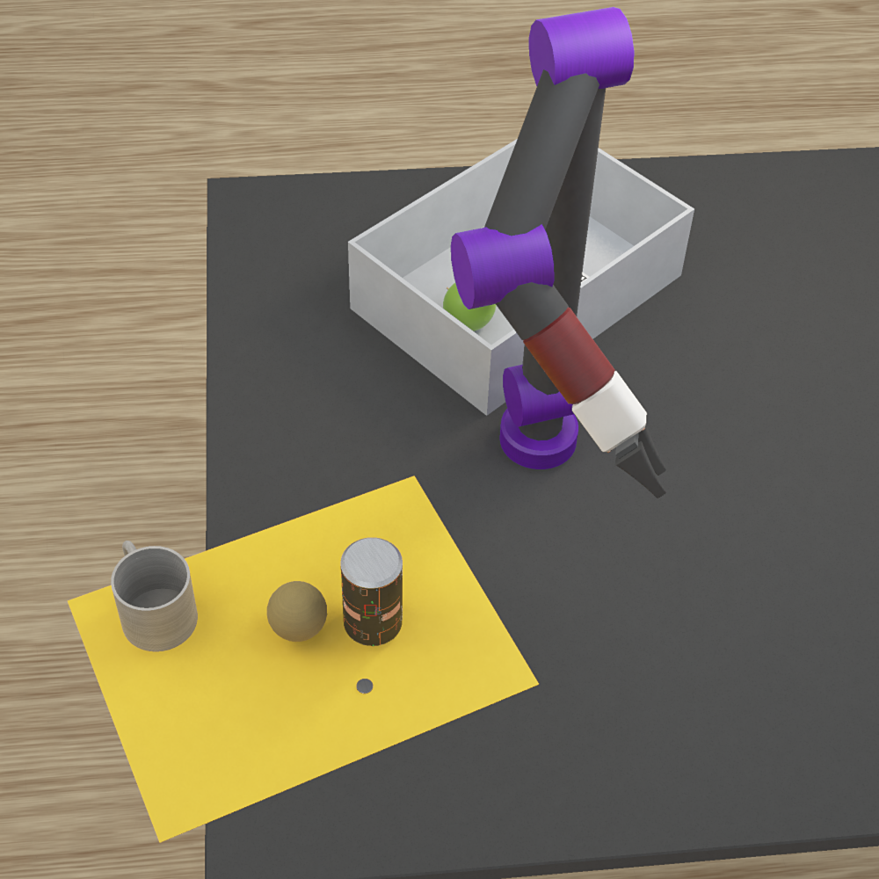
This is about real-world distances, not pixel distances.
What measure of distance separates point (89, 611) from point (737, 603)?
2.416 ft

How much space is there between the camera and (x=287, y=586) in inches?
63.58

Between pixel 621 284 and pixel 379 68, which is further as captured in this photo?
pixel 379 68

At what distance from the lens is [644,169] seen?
2186 millimetres

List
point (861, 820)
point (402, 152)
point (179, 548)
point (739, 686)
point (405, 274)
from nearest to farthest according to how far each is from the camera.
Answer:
point (861, 820), point (739, 686), point (405, 274), point (179, 548), point (402, 152)

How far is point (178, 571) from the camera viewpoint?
5.387ft

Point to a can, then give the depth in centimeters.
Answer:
(372, 591), 155.4 centimeters

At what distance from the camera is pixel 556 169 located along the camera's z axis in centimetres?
138.1

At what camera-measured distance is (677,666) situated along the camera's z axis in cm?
163.4

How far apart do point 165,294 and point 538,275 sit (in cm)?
202.5

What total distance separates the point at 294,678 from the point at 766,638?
0.53 metres

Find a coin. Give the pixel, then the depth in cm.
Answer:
(364, 686), 160.7 cm

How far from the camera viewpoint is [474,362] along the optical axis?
5.970 feet

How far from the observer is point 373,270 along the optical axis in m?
1.88

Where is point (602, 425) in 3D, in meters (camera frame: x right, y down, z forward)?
(0.156, -0.013, 1.409)

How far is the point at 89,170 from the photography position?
3535 millimetres

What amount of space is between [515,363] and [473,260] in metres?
0.49

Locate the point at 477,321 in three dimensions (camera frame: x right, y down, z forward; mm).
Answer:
(50, -154, 1917)
